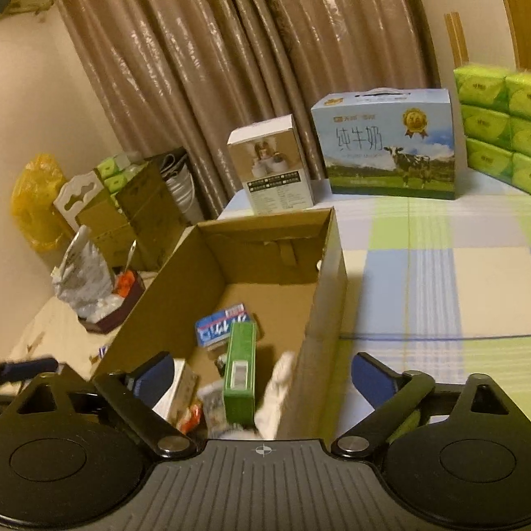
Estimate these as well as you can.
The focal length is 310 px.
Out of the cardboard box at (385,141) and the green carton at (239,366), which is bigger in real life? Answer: The cardboard box
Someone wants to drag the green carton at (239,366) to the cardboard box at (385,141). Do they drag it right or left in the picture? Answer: Right
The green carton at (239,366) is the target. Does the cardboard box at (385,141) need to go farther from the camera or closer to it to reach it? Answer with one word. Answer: Closer
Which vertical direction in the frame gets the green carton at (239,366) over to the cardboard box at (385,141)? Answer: Up
